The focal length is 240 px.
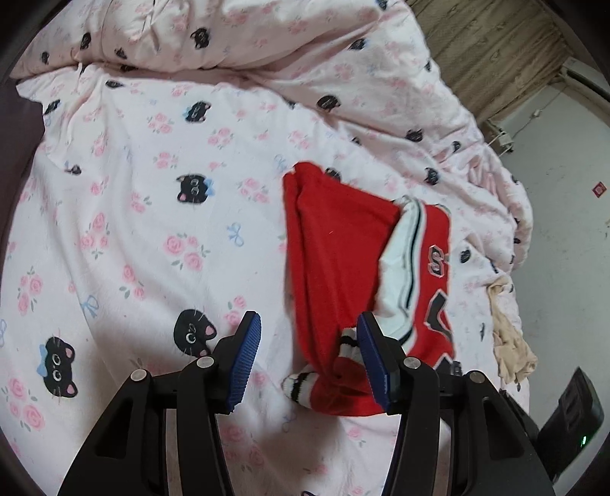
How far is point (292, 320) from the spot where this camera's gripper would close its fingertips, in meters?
0.022

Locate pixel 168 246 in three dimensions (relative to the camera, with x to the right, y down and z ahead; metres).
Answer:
(-0.085, -0.008, 0.128)

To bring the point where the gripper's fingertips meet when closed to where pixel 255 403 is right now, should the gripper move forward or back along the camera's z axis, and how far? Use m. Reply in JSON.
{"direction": "back", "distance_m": 0.021}

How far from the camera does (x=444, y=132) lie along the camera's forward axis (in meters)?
0.310

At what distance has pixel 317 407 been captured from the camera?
11.2 cm

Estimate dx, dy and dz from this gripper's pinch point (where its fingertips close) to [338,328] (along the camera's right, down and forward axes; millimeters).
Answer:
(20, 6, 3)

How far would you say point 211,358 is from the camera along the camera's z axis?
7.5 cm

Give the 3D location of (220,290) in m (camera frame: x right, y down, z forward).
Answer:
(-0.052, 0.020, 0.136)

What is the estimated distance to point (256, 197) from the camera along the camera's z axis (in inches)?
7.45

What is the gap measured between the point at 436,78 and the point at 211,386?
18.11 inches

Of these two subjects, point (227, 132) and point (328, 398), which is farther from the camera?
point (227, 132)

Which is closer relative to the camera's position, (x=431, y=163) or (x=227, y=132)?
(x=227, y=132)

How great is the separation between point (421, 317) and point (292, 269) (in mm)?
126

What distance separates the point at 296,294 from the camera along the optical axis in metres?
0.152

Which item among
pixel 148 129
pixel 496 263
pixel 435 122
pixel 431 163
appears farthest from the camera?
pixel 496 263

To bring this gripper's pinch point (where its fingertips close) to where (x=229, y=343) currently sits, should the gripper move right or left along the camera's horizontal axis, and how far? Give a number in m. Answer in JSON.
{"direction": "left", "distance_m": 0.031}

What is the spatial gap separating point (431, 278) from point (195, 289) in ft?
0.703

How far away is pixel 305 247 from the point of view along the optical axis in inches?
6.82

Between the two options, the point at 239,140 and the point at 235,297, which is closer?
the point at 235,297

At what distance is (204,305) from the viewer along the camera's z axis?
0.125 metres

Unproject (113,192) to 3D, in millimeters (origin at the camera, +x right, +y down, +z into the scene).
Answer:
(-132, -46, 116)

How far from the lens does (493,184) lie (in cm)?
40.6

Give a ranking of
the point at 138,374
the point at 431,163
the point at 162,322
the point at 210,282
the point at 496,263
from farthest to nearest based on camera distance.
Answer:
1. the point at 496,263
2. the point at 431,163
3. the point at 210,282
4. the point at 162,322
5. the point at 138,374

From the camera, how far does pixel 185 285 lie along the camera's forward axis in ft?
0.408

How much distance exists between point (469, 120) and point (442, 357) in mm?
455

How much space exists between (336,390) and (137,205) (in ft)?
0.560

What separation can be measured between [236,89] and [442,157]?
36.0 cm
